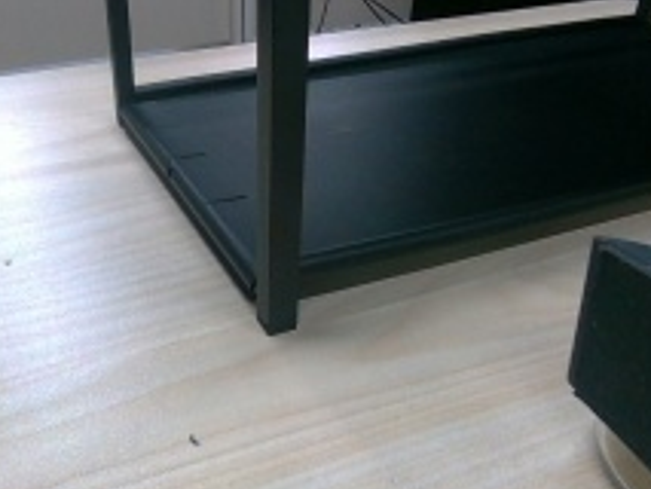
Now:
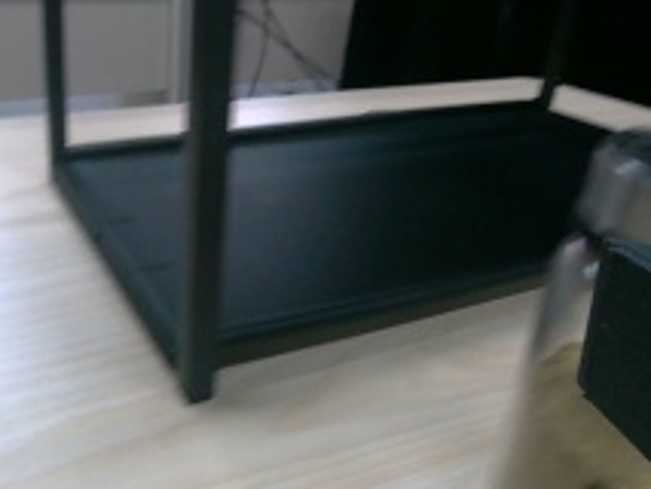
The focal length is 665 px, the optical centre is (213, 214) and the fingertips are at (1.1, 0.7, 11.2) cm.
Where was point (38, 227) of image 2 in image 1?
[106, 168]
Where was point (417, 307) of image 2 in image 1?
[513, 231]
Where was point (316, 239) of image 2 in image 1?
[395, 169]
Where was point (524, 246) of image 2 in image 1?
[629, 165]
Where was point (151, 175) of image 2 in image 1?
[221, 111]
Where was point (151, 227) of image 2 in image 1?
[222, 161]
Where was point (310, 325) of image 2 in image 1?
[392, 254]
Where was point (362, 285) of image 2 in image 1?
[453, 210]
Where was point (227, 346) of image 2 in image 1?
[308, 274]
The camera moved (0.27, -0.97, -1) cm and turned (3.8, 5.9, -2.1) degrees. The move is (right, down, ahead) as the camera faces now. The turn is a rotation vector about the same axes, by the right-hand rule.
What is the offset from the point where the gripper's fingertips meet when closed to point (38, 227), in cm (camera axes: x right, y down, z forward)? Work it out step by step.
Same point in image 1: (106, 168)
Lens distortion: small
Without the rotation = (106, 168) rotated by (-3.8, -5.9, 2.1) degrees = (36, 206)
Parallax in y = 206 - 227 = -21 px
Pixels from centre = 206 - 214 = -8 px
Depth = (focal length × move down - pixels from centre × move ahead) / parallax = (665 × (-0.97) - (-8) × (-1)) / (-21) = (-645.05 - 8) / (-21) = -653.05 / (-21) = 31.1 cm
Right of the camera = (x - centre x) × depth / focal length = (38 - 213) × 31.1 / 665 = -8.2 cm
Down from the camera = (y - centre y) × depth / focal length = (227 - 214) × 31.1 / 665 = 0.6 cm
From the fingertips = (right, down, depth) - fingertips = (-8.2, 0.6, 31.1) - (1.1, 0.7, 11.2) = (-9.3, -0.1, 19.9) cm
Between the fingers? no
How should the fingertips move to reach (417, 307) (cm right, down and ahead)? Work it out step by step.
Same point in image 1: (513, 231)
Lens distortion: small
Without the rotation = (513, 231) rotated by (-3.8, -5.9, 2.1) degrees = (433, 283)
Parallax in y = 283 - 307 = -24 px
Pixels from centre = 283 - 214 = 69 px
Depth = (focal length × move down - pixels from centre × move ahead) / parallax = (665 × (-0.97) - 69 × (-1)) / (-24) = (-645.05 - (-69)) / (-24) = -576.05 / (-24) = 24.0 cm
Right of the camera = (x - centre x) × depth / focal length = (417 - 213) × 24.0 / 665 = 7.4 cm
Down from the camera = (y - centre y) × depth / focal length = (307 - 214) × 24.0 / 665 = 3.4 cm
From the fingertips = (right, down, depth) - fingertips = (7.4, 3.4, 24.0) - (1.1, 0.7, 11.2) = (6.3, 2.7, 12.8) cm
Between the fingers? no
